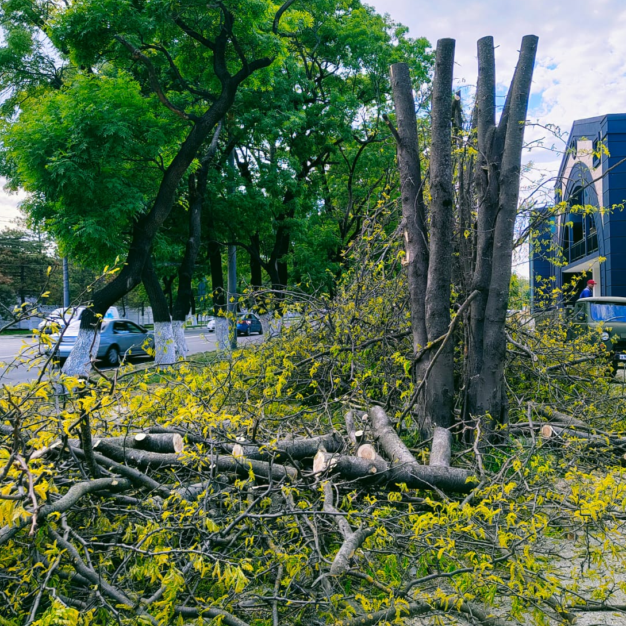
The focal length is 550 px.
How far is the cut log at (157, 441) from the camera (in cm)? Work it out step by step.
Edge pixels: (133, 444), (183, 444)
Real size ≈ 33.2 cm
Size in pixels = 183 − 133 = 50 px
Distance from the camera = focal length × real size ÷ size in pixels = 550 × 33.2 ÷ 50 = 365.2 cm
